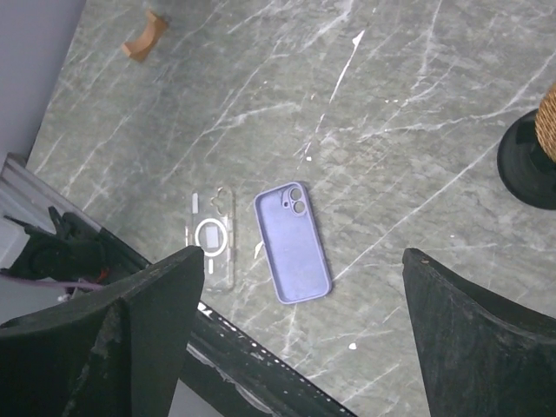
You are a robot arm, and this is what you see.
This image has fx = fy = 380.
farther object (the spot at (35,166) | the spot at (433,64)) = spot at (35,166)
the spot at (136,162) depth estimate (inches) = 24.7
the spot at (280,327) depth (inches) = 20.0
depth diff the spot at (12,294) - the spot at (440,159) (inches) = 13.2
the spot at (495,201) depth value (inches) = 15.5
